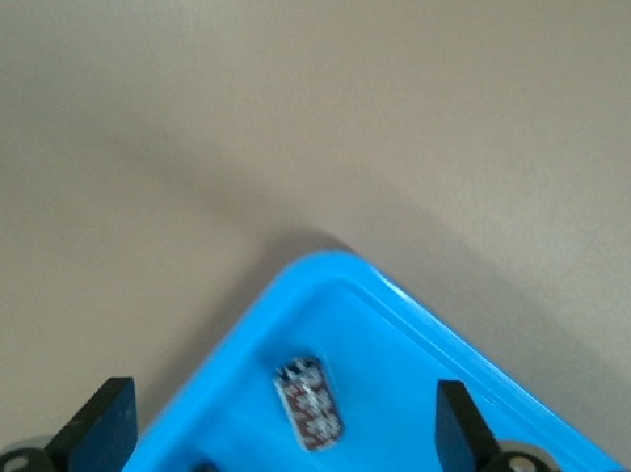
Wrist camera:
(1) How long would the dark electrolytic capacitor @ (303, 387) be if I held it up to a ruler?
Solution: 5.3 cm
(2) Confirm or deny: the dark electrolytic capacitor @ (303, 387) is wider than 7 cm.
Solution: no
